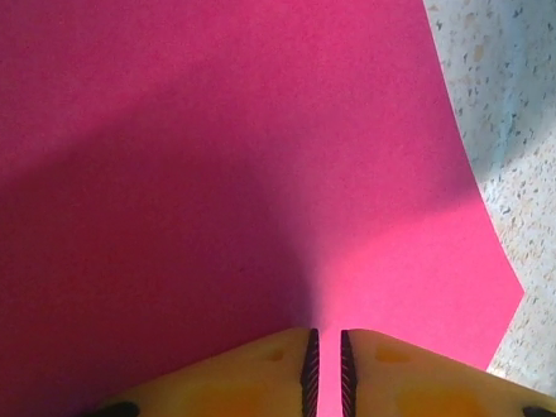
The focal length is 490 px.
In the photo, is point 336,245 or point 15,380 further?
point 336,245

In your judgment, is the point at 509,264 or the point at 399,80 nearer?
the point at 399,80

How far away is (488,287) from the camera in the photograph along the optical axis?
0.528 ft

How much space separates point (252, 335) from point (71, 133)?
0.05 metres

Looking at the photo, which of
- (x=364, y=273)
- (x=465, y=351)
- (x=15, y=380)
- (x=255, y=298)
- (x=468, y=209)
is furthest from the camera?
(x=465, y=351)

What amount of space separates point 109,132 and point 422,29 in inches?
2.43

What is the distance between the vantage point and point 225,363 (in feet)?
0.25

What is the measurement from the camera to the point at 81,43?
0.05 m

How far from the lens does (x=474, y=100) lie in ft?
0.36

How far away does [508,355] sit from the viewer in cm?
20.7

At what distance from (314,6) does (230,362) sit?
54 millimetres

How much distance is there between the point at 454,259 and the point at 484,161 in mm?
28

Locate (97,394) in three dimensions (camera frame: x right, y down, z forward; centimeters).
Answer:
(-2.3, 2.4, 6.8)

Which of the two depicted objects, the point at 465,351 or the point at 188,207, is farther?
the point at 465,351

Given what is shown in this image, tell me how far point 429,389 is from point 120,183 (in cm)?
4.9

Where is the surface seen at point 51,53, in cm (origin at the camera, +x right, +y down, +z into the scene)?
(-2.2, -1.5, 5.0)

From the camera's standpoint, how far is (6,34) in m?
0.05

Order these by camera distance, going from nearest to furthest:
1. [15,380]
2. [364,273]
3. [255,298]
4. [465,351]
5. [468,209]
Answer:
[15,380], [255,298], [364,273], [468,209], [465,351]

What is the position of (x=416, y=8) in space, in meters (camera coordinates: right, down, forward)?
(0.025, -0.036, 0.085)

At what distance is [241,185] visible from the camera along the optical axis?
0.239 ft

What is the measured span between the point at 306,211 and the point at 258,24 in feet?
0.11

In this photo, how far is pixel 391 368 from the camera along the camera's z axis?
0.07 m

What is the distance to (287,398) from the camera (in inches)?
2.60
